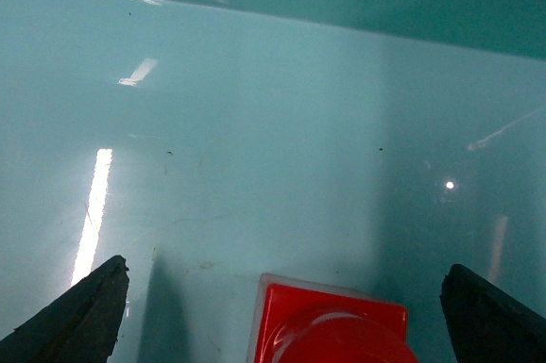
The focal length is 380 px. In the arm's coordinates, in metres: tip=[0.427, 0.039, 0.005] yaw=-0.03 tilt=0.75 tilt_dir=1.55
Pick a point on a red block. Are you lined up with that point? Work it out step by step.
Red block: pixel (332, 348)
Spot straight below the gripper: (284, 271)
Error right in the image ≈ 0.006 m
Error up in the image ≈ -0.014 m
Image right, in the arm's axes = (cos(yaw), sin(yaw)) = (cos(-0.03), sin(-0.03)) = (1.000, -0.030)
Image up, in the arm's axes = (-sin(yaw), cos(yaw)) = (0.030, 1.000)
Move = error right × image right + error up × image up = 0.006 × (1.000, -0.030) + (-0.014) × (0.030, 1.000) = (0.006, -0.014) m
New position = tip + move = (0.427, 0.039) + (0.006, -0.014) = (0.433, 0.025) m
Length of the move = √(0.006² + (-0.014)²) = 0.015 m
Lined up (within 0.02 m)? 0.015 < 0.02, so yes
